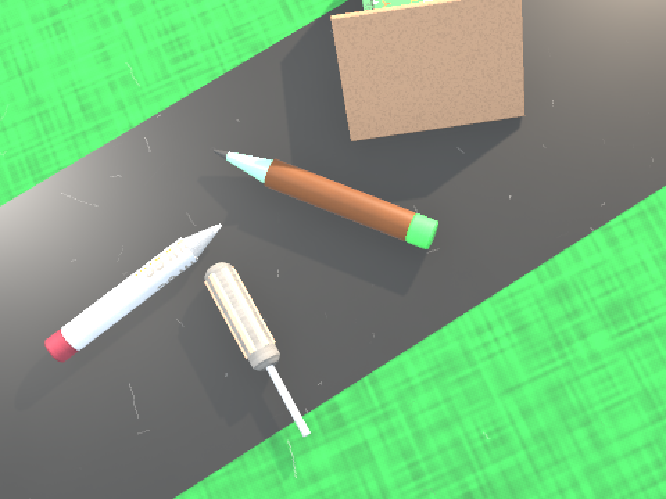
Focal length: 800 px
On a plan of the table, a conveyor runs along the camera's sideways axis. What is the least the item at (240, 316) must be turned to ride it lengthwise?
Approx. 60°.
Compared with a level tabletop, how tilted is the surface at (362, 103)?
Approx. 48°.
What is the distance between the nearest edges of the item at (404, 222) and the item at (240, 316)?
Approx. 50 millimetres.
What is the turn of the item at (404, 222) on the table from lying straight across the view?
Approx. 24°.
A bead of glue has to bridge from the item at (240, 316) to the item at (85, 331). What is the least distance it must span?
Approx. 10 millimetres.
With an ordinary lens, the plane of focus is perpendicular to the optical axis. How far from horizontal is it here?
Approx. 15°.
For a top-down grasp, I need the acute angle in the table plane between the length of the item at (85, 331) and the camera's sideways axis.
Approx. 38°.
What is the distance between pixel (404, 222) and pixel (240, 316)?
Approx. 105 millimetres.
